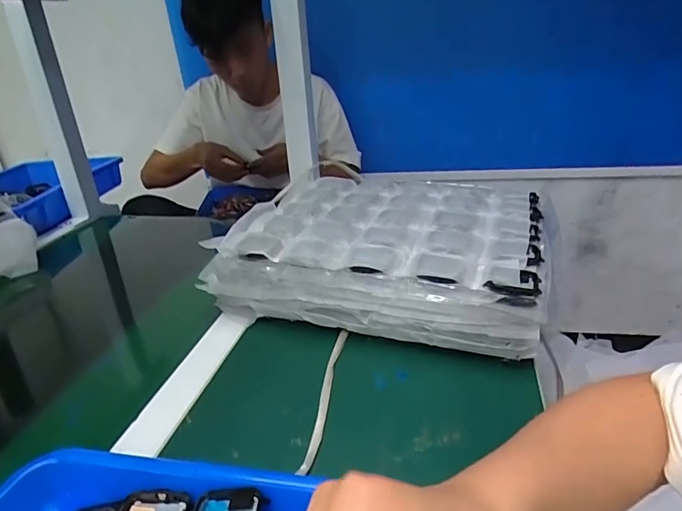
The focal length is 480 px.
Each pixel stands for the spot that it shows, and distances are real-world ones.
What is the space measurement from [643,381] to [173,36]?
54.22 inches

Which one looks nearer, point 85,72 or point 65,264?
point 65,264

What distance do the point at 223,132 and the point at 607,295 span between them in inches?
40.30

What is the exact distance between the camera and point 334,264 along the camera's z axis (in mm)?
468

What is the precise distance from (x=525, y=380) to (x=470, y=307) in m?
0.077

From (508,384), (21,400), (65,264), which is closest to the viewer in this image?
(508,384)

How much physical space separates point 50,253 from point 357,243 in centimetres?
70.0

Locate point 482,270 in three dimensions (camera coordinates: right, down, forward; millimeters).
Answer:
(130, 13, 439)

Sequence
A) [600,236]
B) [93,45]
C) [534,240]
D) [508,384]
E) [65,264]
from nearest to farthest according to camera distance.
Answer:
1. [508,384]
2. [534,240]
3. [65,264]
4. [600,236]
5. [93,45]

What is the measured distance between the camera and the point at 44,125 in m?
0.830

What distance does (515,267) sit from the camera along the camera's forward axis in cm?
43.1

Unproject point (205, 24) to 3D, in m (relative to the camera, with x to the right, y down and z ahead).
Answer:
(-0.292, -0.498, 1.028)

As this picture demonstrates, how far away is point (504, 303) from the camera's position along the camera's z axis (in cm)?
41.3

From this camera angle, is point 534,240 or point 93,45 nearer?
point 534,240

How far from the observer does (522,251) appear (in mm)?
460

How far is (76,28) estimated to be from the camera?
3.848 feet

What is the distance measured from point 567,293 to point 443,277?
0.875 meters

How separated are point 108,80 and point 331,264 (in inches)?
42.26

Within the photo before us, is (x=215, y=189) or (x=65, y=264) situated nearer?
(x=65, y=264)

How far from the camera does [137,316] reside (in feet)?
3.147

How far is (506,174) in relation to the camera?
984 mm

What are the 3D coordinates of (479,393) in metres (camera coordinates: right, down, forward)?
(0.123, 0.122, 0.423)

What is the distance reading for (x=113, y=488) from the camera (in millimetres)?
318
